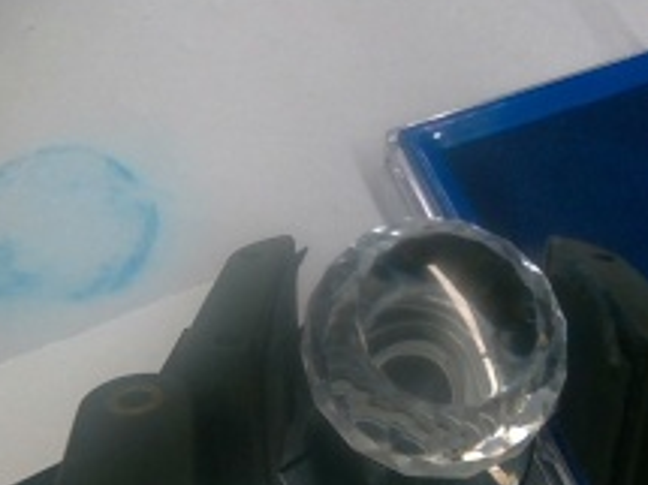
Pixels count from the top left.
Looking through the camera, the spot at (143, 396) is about 7.2 cm away.
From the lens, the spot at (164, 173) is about 17.6 cm away.
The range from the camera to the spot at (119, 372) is 15.1 cm.
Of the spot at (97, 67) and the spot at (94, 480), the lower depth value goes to the spot at (94, 480).
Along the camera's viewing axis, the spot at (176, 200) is 17.2 cm out.
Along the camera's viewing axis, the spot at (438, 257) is 8.3 cm out.
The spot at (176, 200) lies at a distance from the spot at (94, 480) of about 11.8 cm.
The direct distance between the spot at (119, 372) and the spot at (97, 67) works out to 9.0 cm.
